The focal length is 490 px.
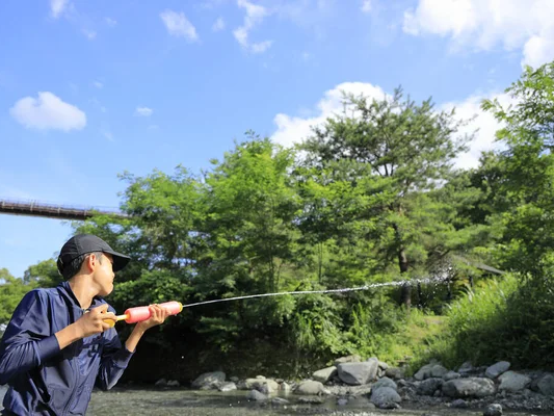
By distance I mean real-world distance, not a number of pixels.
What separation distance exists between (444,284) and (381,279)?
503 cm

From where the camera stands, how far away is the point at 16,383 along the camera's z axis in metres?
1.93

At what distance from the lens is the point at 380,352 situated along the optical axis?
15.7 m

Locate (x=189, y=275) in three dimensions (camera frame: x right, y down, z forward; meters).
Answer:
(-3.15, 2.42, 17.56)

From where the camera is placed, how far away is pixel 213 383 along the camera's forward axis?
15.4 m

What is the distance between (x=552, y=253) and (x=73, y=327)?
1064 cm

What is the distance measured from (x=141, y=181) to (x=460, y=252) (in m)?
14.0

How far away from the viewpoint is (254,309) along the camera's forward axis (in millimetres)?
15332

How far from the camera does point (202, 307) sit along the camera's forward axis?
694 inches

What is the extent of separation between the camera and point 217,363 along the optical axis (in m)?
16.9

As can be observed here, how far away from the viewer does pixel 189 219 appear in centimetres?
1862

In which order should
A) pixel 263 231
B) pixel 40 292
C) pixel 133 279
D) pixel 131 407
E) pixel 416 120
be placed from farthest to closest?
1. pixel 416 120
2. pixel 133 279
3. pixel 263 231
4. pixel 131 407
5. pixel 40 292

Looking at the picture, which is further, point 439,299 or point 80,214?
point 80,214

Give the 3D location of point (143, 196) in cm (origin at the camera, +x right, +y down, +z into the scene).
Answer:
(-524, -47, 1915)

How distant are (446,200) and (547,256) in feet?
42.6

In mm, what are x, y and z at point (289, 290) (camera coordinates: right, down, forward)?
(406, 2709, 16027)

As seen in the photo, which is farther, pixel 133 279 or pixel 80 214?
pixel 80 214

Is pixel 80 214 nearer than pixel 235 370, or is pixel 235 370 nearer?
pixel 235 370

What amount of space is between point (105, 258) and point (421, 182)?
2199cm

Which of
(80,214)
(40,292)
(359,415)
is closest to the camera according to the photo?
(40,292)

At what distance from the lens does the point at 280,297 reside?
1483 centimetres

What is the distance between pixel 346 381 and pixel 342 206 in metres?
5.36

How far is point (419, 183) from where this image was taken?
22.9m
